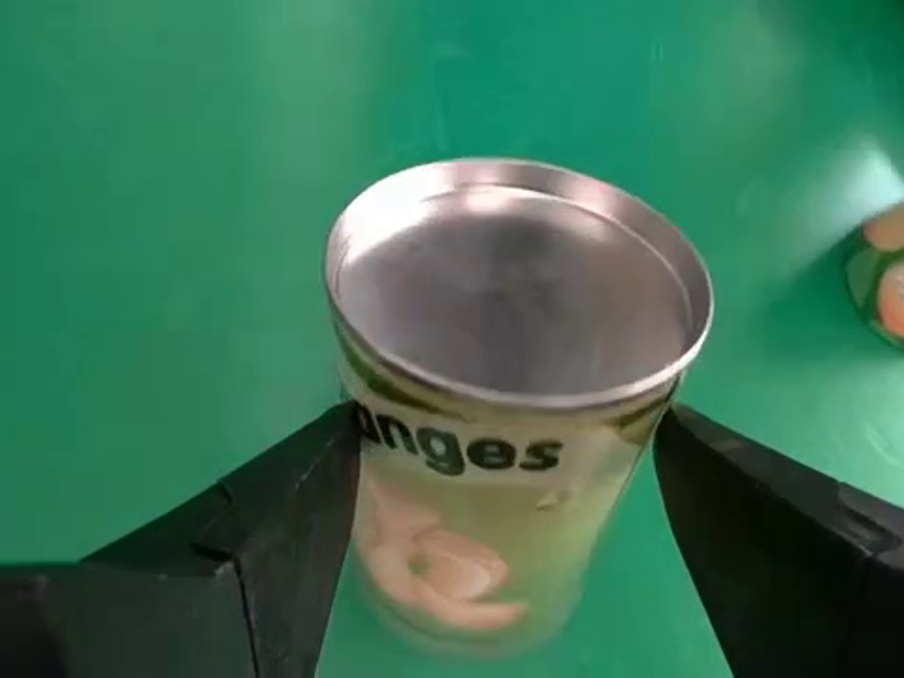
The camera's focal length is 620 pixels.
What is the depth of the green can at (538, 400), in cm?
9.9
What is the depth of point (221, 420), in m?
0.19
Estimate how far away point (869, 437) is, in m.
0.22
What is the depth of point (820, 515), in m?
0.07
